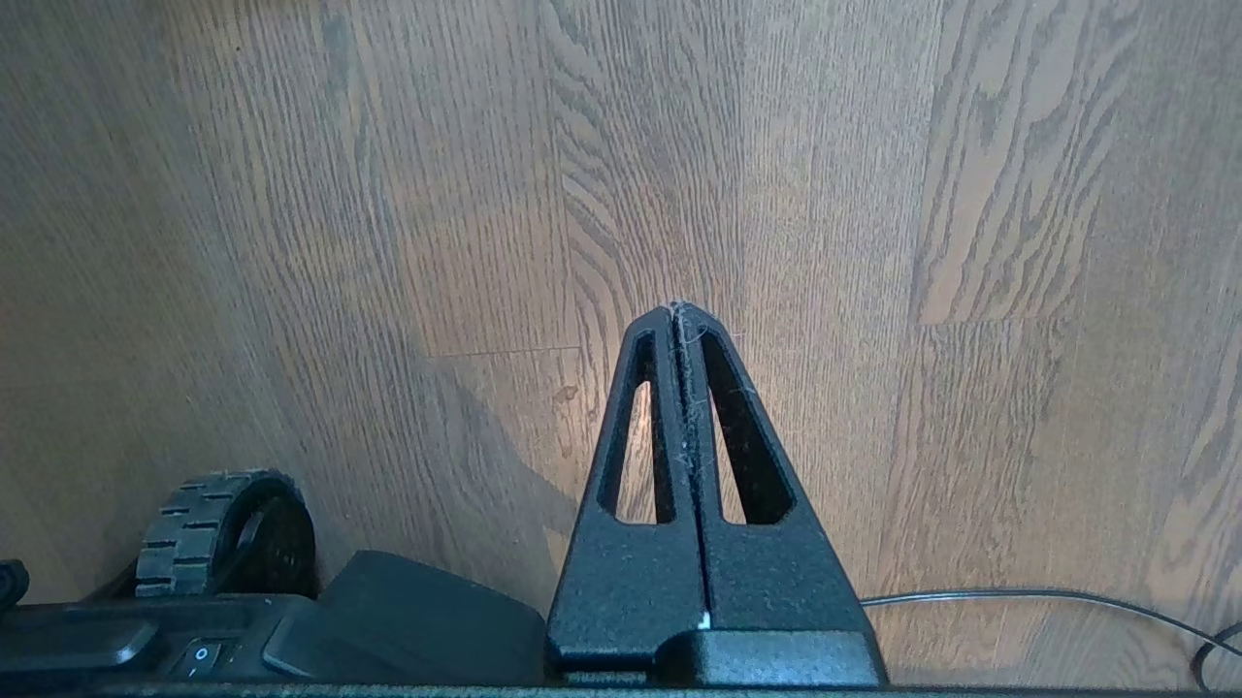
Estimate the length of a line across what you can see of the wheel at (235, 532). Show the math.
Actual size ≈ 12.2 cm
Endpoints: (146, 534), (313, 532)
Size in the image = √((313 − 146)² + (534 − 532)²) = 167 px
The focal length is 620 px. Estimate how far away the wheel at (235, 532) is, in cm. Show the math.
Distance from the camera = focal length × actual size / size in the image = 620 × 12.2 / 167 = 45.3 cm
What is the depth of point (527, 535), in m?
0.554
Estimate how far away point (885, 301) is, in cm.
45.6
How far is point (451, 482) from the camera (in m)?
0.533
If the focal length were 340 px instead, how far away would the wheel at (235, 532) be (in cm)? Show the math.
Distance from the camera = focal length × actual size / size in the image = 340 × 12.2 / 167 = 24.8 cm
